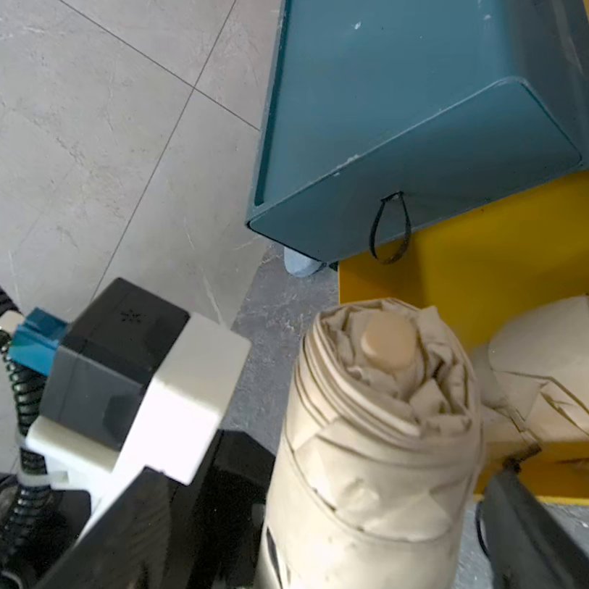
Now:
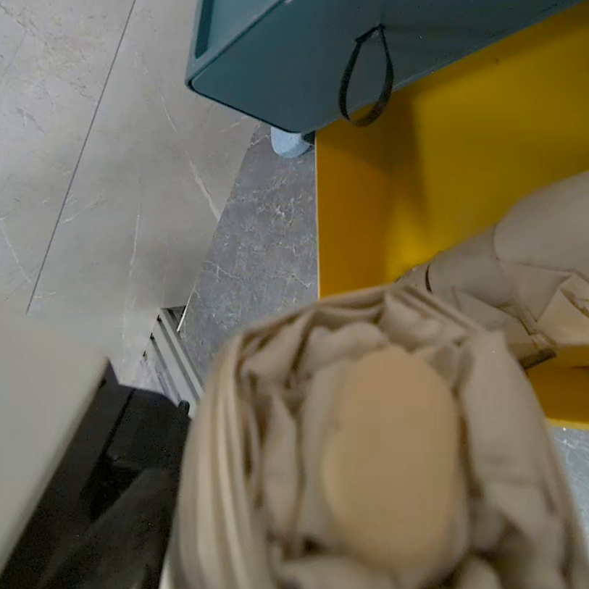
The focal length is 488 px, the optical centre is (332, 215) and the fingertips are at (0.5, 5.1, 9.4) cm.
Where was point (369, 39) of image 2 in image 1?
[391, 200]
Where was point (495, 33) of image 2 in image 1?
[479, 200]
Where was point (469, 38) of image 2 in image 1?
[460, 202]
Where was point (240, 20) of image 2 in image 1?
[295, 183]
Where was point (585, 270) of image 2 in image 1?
[557, 378]
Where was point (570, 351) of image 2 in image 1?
[552, 446]
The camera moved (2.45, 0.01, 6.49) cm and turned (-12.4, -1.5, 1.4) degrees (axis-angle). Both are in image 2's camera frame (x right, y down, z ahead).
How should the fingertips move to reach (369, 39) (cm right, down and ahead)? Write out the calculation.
Same point in image 1: (391, 200)
Lens distortion: small, but non-square pixels can throw off triangulation
Estimated depth ≈ 19.7 cm
Right of the camera ≈ 1.5 cm
Down from the camera ≈ -6.6 cm
From the fingertips = (right, down, depth) − fingertips = (1.5, -6.6, 19.7) − (0.5, 5.1, 9.4) = (1.0, -11.7, 10.3) cm
Would the fingertips close on that exact spot? no
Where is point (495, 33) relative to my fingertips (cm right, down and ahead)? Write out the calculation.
Same point in image 1: (479, 200)
Lens distortion: small, but non-square pixels can throw off triangulation
Estimated depth ≈ 19.3 cm
Right of the camera ≈ 6.5 cm
Down from the camera ≈ -6.7 cm
From the fingertips = (right, down, depth) − fingertips = (6.5, -6.7, 19.3) − (0.5, 5.1, 9.4) = (6.0, -11.8, 9.9) cm
Would the fingertips close on that exact spot? no
